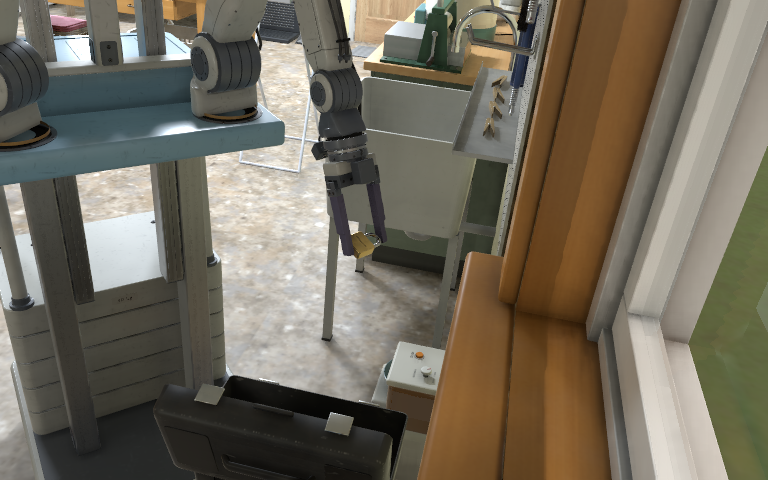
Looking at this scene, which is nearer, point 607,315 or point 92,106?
point 607,315

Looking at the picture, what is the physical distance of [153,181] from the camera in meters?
1.469

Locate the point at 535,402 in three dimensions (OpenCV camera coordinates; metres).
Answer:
(0.129, 0.138, 0.562)

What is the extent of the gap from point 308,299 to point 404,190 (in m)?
0.807

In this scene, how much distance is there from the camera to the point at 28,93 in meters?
1.037

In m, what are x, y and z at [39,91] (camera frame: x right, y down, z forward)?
(-0.554, -0.239, 1.062)

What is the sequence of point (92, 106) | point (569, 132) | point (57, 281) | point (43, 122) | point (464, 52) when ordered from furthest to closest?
point (464, 52) → point (57, 281) → point (92, 106) → point (43, 122) → point (569, 132)

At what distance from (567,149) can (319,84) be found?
0.497 m

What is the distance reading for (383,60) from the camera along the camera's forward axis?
2.555m

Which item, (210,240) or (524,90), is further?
(210,240)

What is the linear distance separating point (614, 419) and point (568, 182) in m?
0.210

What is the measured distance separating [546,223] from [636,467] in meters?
0.239

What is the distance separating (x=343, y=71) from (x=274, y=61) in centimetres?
494.6

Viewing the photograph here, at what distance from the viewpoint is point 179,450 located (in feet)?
3.788

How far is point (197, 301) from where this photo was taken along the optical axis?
64.21 inches

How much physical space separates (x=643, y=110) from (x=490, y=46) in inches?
13.45

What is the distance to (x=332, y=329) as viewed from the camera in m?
2.488

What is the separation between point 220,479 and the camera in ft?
4.275

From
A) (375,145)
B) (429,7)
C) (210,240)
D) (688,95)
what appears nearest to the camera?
(688,95)

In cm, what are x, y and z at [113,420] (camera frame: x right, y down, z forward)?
(-72.4, 48.3, 176.7)

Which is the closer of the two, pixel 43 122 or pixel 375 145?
pixel 43 122

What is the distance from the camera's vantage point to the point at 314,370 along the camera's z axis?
91.86 inches

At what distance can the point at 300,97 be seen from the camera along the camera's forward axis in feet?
16.129
